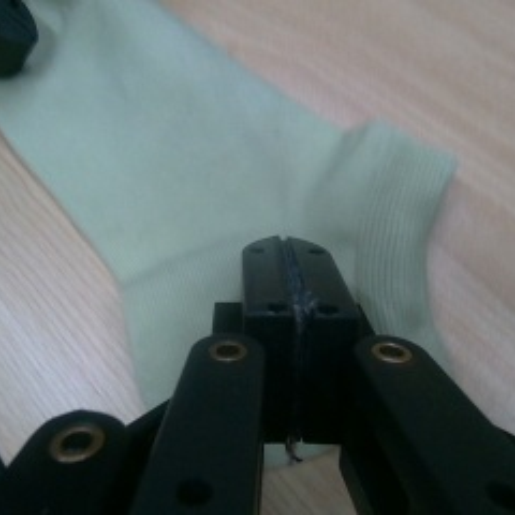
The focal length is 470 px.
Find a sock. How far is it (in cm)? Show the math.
Position in the image: (211, 170)
Opposite edges: (59, 203), (443, 203)
Apparent size = 443 - 59 = 384 px
Real size: about 11.1 cm
Depth = focal length * real size / apparent size = 470 * 11.1 / 384 = 13.6 cm
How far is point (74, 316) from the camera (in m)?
0.13
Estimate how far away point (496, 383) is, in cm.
10.9
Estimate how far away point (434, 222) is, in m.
0.13
